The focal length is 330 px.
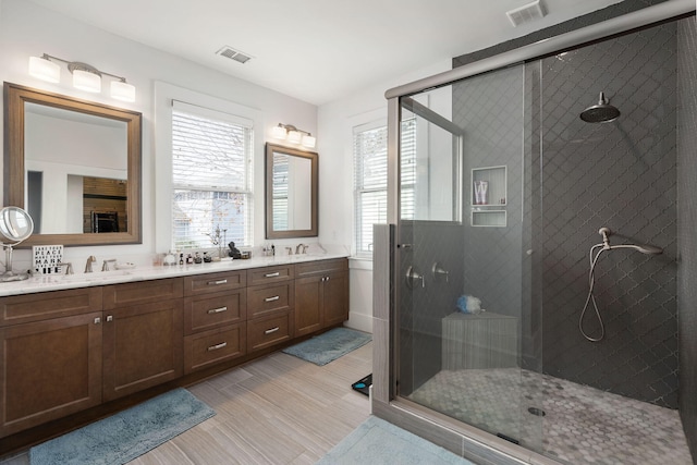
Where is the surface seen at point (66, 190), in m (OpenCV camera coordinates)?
(-2.05, -0.31, 2.38)

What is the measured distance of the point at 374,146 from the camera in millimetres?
3734

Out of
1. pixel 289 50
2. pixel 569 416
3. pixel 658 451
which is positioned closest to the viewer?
pixel 658 451

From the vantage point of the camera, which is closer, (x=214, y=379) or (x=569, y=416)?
(x=569, y=416)

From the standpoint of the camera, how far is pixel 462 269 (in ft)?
7.34

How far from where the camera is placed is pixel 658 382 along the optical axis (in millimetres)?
2078

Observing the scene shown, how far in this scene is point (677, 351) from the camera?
6.60 ft

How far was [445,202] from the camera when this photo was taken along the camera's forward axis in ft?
7.00

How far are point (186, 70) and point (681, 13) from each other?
3346 mm

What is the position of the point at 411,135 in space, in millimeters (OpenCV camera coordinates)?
(397, -615, 2076)

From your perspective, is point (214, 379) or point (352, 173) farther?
point (352, 173)

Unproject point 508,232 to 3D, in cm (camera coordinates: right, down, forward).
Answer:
(94, 0, 194)

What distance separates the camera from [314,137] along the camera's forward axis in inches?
163

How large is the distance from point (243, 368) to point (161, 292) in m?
0.98

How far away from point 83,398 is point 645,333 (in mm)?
3513

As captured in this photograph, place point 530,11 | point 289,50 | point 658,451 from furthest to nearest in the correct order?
point 289,50, point 530,11, point 658,451

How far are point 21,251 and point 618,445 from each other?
3.76 metres

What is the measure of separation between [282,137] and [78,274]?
2.31 m

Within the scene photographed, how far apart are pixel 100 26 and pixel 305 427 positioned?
3246 mm

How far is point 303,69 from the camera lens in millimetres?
3250

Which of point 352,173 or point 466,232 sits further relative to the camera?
point 352,173

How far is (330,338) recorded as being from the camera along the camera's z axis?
3.48 m

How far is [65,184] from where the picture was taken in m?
2.38
